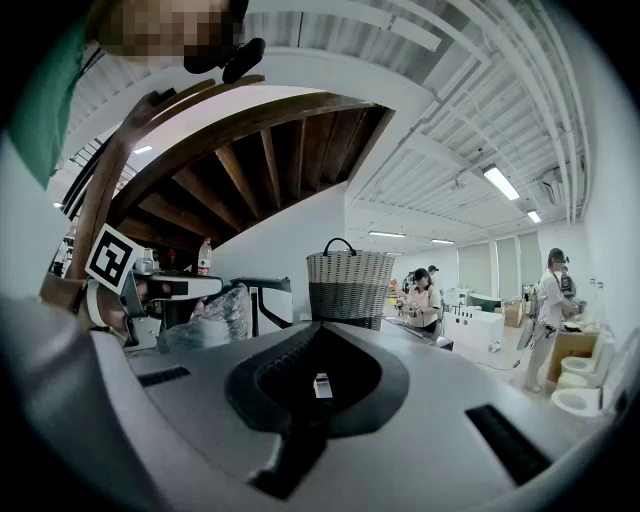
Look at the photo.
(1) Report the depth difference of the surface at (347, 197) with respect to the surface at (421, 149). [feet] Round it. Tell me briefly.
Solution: 4ft.
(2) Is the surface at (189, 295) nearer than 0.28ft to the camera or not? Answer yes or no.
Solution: no
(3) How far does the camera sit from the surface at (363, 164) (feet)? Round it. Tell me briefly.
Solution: 5ft or so.
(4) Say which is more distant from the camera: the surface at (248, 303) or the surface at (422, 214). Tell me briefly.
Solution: Probably the surface at (422, 214).
